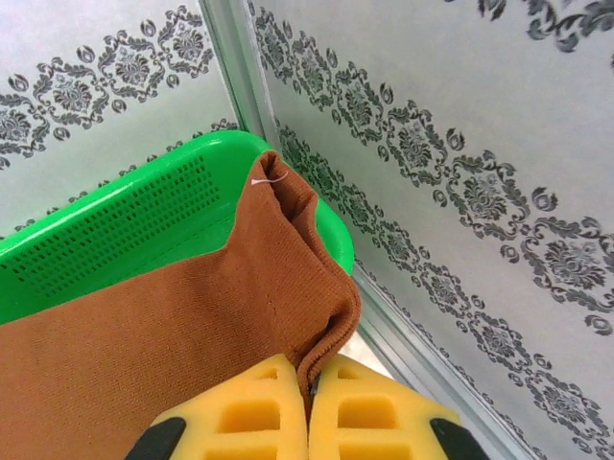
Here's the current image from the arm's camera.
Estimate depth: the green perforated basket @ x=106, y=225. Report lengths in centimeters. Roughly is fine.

The depth is 44 centimeters.

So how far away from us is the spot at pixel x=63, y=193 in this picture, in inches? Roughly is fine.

I'd estimate 16 inches.

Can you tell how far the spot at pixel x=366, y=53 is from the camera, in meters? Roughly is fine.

I'd estimate 0.25 meters.

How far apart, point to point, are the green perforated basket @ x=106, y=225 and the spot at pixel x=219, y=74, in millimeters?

They're about 217 millimeters apart.

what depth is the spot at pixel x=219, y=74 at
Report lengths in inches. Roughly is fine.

Its depth is about 16 inches.

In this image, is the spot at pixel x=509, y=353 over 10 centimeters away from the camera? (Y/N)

Y

